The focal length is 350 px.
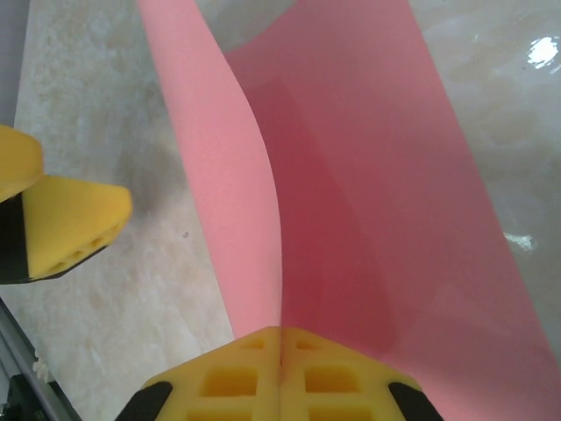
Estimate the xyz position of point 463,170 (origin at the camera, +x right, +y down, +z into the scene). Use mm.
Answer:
(59, -14, 111)

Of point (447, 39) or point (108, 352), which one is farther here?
point (108, 352)

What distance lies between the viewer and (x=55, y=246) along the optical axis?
0.544 ft

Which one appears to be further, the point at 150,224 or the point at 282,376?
the point at 150,224

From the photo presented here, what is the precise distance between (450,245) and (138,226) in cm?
19.7

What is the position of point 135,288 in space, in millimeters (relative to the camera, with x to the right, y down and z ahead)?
(-99, 51, 234)

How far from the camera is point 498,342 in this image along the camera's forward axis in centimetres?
10.2

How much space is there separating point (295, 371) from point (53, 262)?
149 mm

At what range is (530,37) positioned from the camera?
4.03 inches

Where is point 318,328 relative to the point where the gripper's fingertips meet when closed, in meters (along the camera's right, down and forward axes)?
(0.015, 0.011, 0.046)

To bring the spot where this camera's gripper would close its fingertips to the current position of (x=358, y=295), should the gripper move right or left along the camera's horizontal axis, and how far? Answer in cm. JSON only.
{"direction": "right", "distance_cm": 2.9}

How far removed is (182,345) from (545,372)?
0.17 meters

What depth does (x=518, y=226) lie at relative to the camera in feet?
0.33

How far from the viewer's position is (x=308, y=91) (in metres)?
0.15

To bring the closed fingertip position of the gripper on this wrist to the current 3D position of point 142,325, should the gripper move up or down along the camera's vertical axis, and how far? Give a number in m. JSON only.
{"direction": "down", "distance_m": 0.038}

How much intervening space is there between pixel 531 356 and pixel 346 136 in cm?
9.4

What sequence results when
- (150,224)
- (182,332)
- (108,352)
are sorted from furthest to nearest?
(108,352), (150,224), (182,332)

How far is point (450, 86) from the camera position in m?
0.12

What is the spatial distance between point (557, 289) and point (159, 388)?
10.4 centimetres

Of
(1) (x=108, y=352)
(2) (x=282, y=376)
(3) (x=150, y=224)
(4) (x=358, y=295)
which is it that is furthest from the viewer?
(1) (x=108, y=352)

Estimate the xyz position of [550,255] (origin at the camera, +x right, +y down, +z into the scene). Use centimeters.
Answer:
(7.6, 1.2, 9.6)

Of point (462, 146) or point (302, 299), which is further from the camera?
point (302, 299)

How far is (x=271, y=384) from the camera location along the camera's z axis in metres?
0.06

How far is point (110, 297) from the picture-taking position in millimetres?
256

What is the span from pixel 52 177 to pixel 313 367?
167mm

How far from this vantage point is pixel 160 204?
22.1 centimetres

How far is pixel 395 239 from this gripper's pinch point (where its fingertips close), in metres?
0.06
